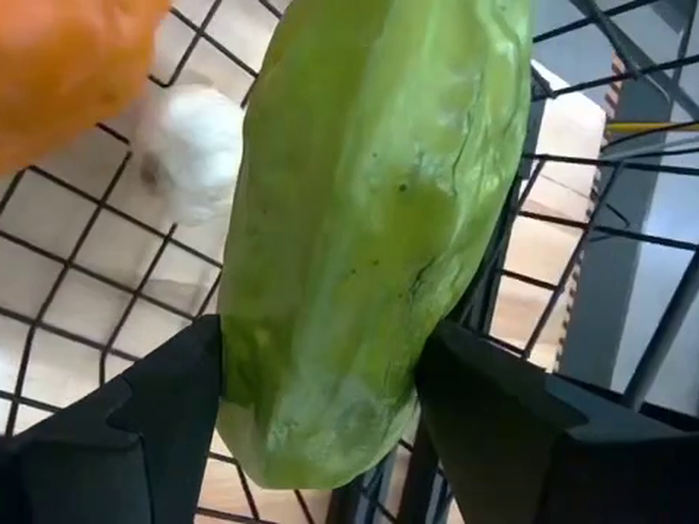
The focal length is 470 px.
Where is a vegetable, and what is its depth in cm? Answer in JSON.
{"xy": [388, 114], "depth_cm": 7.0}
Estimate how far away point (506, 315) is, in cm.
31.4
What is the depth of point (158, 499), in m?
0.07
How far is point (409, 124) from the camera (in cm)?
7.1
